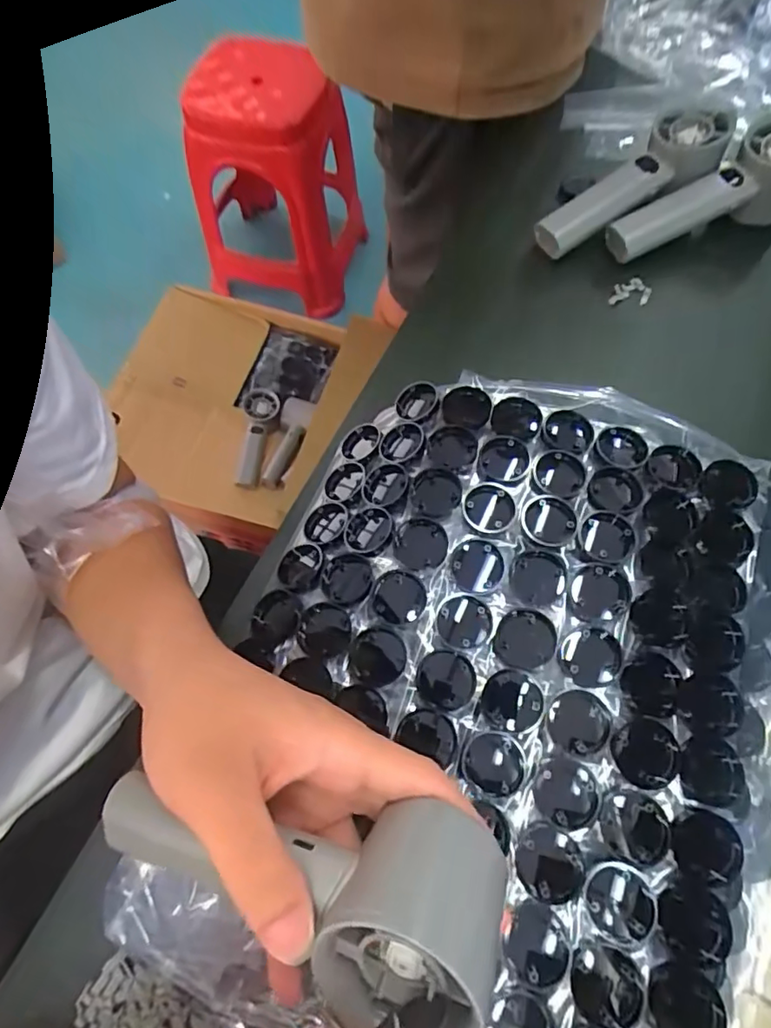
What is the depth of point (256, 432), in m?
0.839
